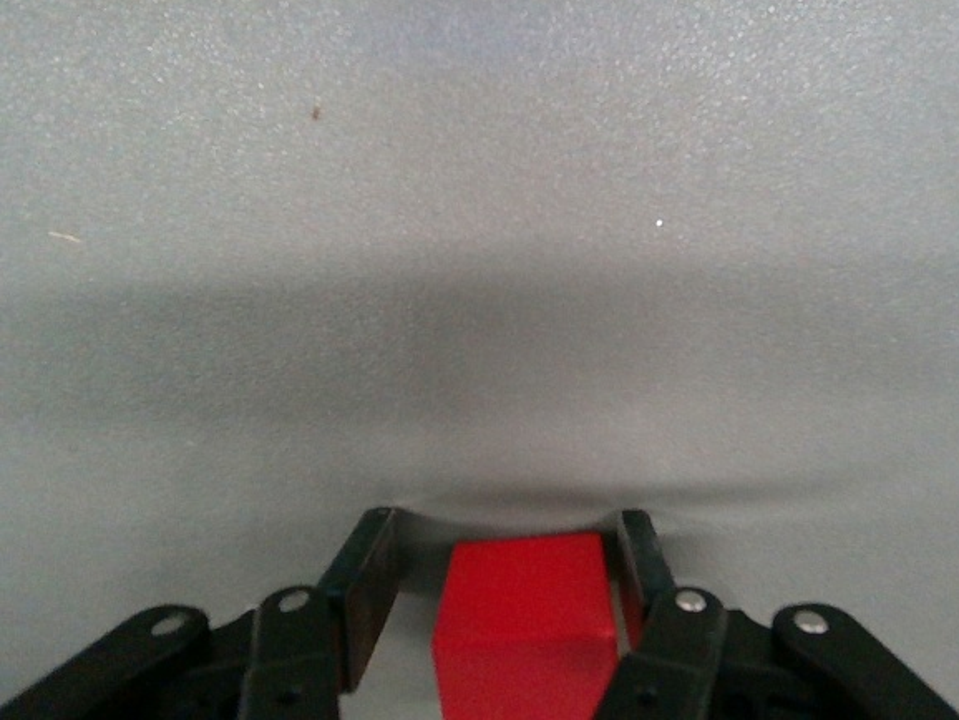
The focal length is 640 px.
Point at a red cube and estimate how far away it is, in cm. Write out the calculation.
Location: (521, 604)
Edge pixels: (435, 626), (616, 626)
Apparent span = 616 - 435 = 181 px
Actual span: about 3.6 cm
Depth = focal length * actual span / apparent span = 640 * 3.6 / 181 = 12.7 cm
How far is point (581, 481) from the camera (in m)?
0.15
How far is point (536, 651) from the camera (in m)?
0.12
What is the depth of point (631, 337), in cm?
14.6
